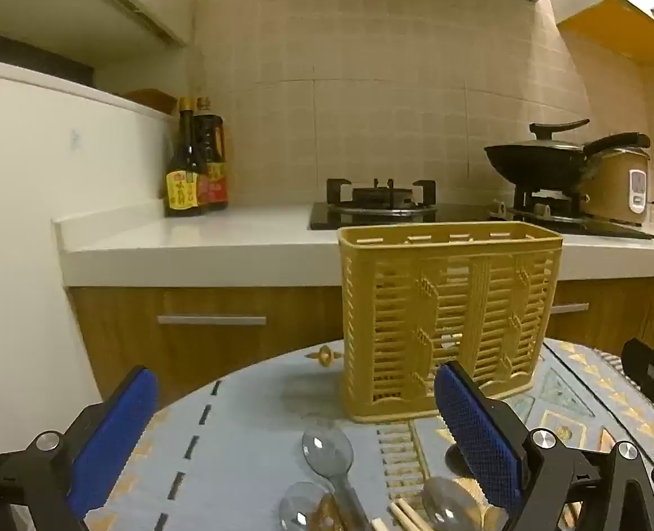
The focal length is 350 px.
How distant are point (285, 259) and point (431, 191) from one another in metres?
0.432

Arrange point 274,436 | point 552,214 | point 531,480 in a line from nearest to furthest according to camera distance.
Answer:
1. point 531,480
2. point 274,436
3. point 552,214

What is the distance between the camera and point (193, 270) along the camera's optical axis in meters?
0.382

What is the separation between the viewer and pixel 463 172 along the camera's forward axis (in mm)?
935

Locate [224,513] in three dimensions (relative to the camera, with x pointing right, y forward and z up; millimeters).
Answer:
(-60, 167, -155)

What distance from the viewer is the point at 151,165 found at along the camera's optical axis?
65.8 centimetres

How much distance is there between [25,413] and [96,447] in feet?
1.302

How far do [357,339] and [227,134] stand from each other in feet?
2.714

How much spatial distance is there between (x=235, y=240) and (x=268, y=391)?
18.9 cm

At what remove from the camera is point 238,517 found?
16.6 cm

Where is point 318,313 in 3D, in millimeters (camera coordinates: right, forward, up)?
(-9, 407, -56)

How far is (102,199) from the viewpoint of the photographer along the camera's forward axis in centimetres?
47.7

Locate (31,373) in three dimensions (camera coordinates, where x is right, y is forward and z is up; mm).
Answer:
(-361, 294, -134)

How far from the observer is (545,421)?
0.746 feet

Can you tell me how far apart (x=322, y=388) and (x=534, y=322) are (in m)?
0.199

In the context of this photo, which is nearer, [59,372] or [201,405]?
[201,405]

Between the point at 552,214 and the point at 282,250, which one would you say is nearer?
the point at 282,250

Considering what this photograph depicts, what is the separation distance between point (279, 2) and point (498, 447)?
1.102 metres

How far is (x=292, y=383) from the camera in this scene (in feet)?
1.021

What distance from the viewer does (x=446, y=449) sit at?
0.220m

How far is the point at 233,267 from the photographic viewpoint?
38.1 cm

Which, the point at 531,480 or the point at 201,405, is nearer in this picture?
the point at 531,480

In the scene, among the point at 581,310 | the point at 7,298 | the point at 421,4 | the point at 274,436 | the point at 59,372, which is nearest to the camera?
the point at 274,436
